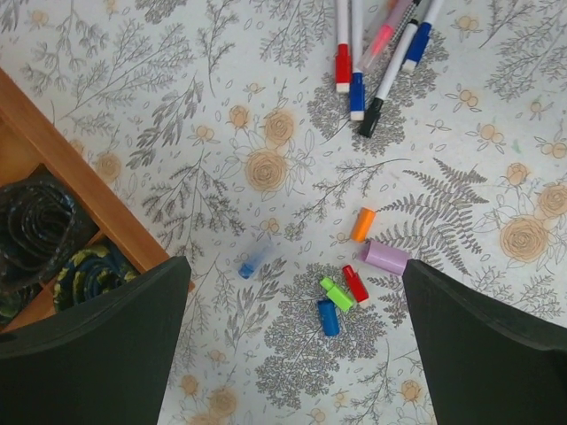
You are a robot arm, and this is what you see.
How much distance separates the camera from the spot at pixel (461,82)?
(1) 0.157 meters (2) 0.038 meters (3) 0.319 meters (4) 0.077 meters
3
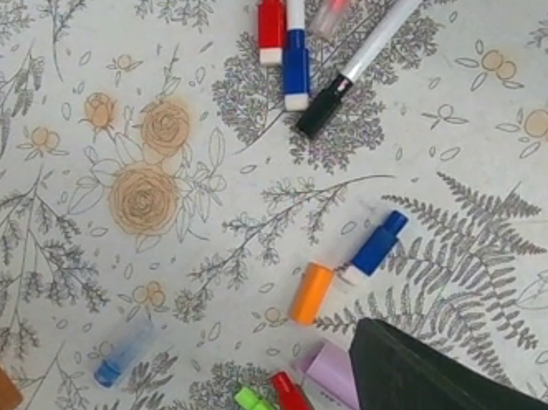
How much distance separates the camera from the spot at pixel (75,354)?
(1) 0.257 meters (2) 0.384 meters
2
